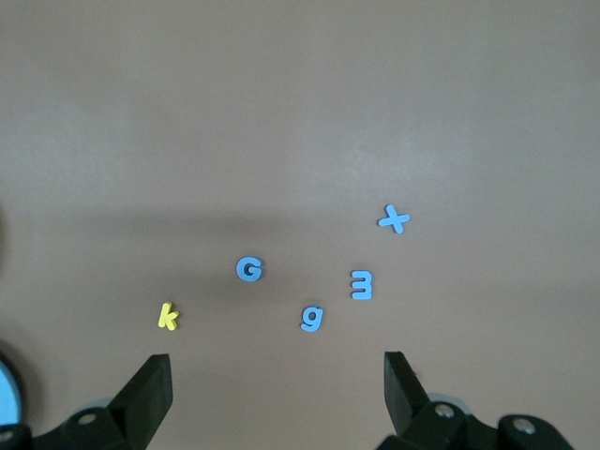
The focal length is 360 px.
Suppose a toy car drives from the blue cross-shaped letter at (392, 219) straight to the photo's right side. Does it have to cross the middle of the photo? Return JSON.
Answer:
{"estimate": "no"}
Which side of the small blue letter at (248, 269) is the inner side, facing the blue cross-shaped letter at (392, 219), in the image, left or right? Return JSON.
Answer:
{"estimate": "right"}
